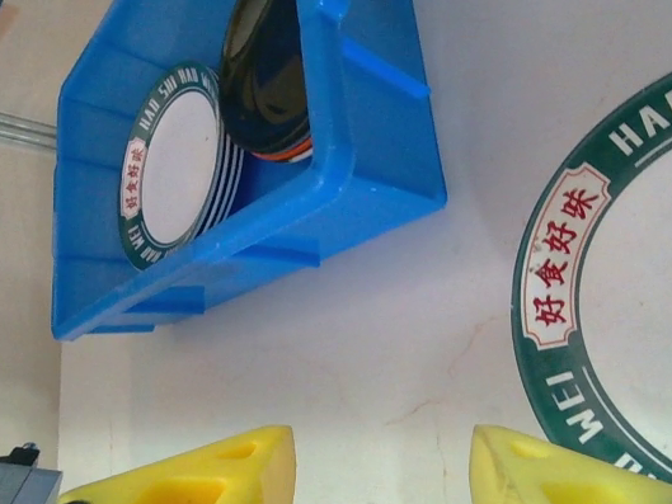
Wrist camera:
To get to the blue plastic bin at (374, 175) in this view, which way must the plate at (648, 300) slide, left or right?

left

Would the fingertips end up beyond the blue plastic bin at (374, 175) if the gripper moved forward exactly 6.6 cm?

no

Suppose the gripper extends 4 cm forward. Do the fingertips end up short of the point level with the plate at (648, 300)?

yes

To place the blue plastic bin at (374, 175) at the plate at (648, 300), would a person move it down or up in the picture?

down

